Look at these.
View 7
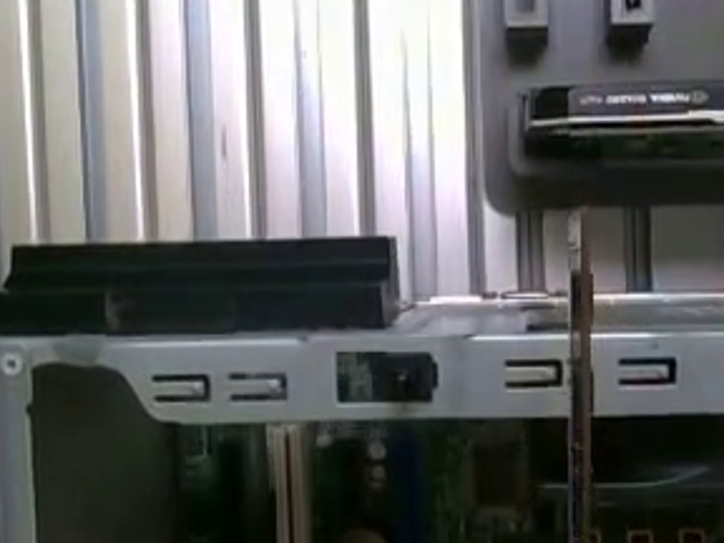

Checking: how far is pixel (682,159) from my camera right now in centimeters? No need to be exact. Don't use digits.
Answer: Thirty-four centimetres.
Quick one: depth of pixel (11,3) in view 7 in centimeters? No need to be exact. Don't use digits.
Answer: Thirty-eight centimetres.
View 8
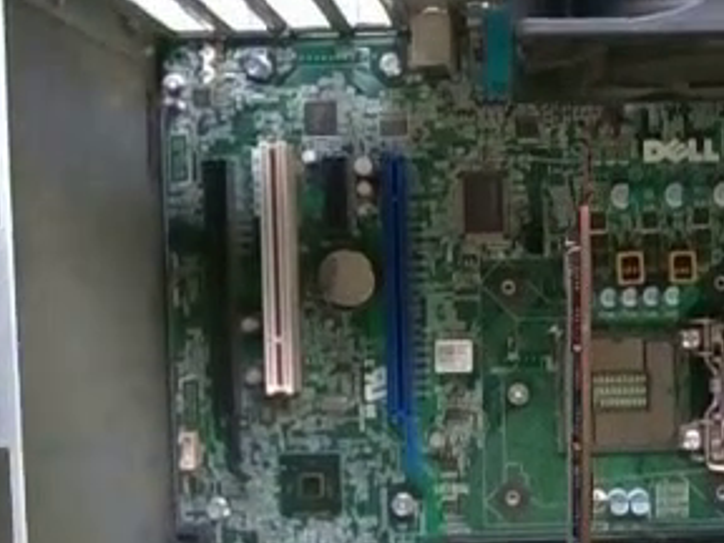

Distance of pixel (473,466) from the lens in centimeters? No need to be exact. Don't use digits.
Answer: Thirty-five centimetres.
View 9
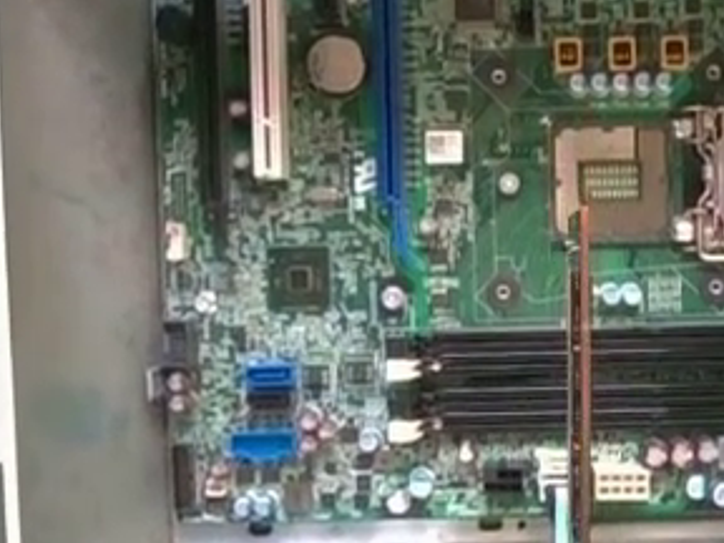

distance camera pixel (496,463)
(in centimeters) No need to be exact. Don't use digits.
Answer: Thirty-four centimetres.
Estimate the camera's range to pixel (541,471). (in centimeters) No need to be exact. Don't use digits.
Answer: Thirty-four centimetres.
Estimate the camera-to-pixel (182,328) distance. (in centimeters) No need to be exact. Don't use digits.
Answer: Thirty-six centimetres.
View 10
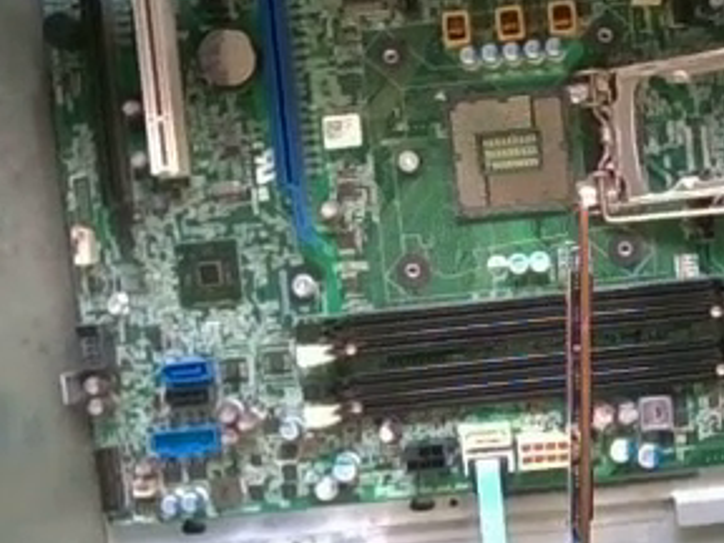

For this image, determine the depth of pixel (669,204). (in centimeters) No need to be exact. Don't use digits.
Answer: Thirty-four centimetres.
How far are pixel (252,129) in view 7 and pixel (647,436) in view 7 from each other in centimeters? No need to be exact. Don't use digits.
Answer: Twenty-one centimetres.
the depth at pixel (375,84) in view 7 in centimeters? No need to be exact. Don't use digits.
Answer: Thirty-six centimetres.
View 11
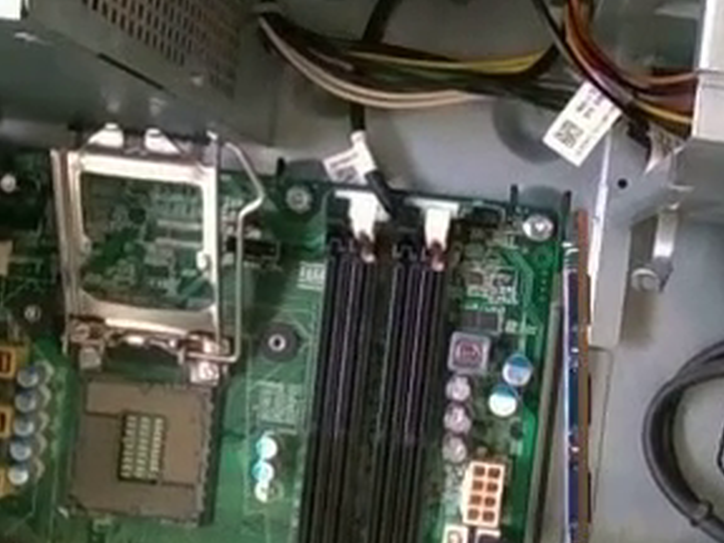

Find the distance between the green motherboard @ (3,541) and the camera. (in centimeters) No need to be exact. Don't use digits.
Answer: Thirty-two centimetres.
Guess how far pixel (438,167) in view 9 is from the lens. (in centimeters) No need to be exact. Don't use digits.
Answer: Thirty-five centimetres.
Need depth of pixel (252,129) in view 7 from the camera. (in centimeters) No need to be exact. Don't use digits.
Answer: Thirty-seven centimetres.
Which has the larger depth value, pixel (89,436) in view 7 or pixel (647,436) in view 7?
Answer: Pixel (89,436) in view 7.
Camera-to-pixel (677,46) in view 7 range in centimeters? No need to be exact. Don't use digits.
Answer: Thirty-four centimetres.
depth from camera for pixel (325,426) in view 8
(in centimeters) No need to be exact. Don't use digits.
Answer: Thirty-six centimetres.
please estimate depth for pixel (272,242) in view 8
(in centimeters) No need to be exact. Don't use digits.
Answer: Thirty-four centimetres.
